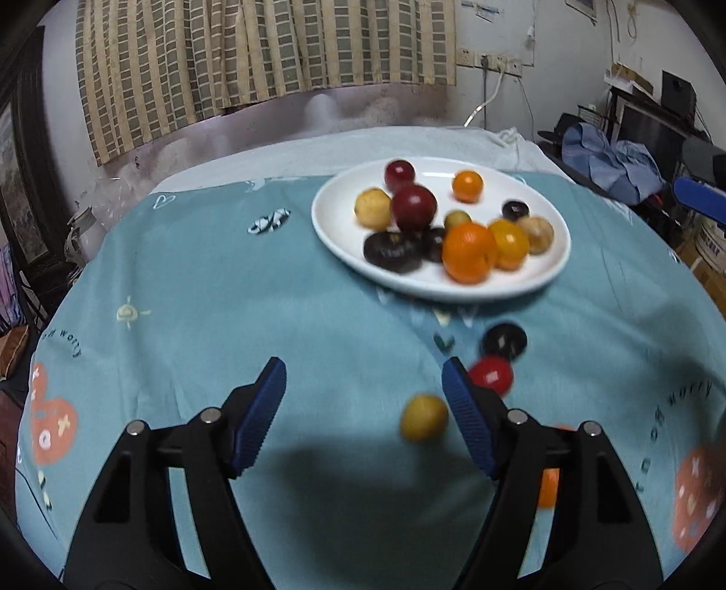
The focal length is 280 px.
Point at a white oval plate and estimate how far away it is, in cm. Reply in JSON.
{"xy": [336, 226], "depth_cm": 25.8}
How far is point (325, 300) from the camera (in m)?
0.209
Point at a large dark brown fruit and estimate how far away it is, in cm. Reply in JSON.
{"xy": [414, 205], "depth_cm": 21.1}
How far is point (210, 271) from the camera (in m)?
0.247
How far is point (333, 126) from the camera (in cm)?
93.3
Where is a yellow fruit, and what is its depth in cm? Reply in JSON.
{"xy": [424, 419], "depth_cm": 12.5}
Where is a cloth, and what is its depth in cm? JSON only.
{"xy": [172, 320], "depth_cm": 20.2}
